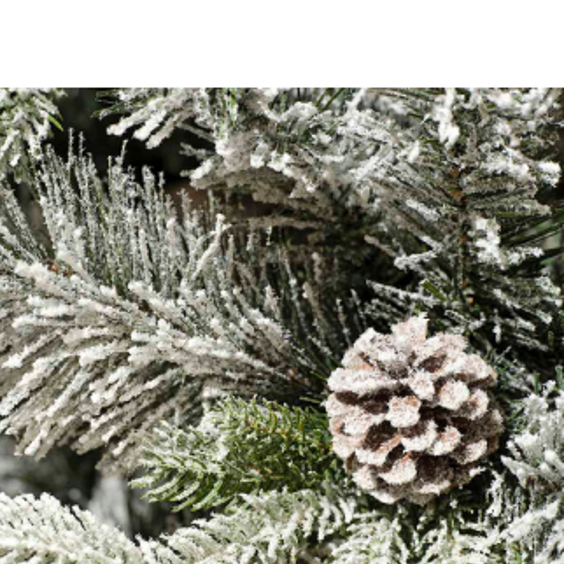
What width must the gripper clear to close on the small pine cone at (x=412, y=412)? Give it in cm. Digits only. 5.7
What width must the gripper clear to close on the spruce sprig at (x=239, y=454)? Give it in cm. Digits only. 3.1
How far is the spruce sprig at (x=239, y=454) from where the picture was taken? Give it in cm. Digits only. 38.4
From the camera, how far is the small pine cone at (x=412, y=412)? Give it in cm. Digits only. 36.9
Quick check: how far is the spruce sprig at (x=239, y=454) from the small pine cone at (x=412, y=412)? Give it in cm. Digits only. 5.7
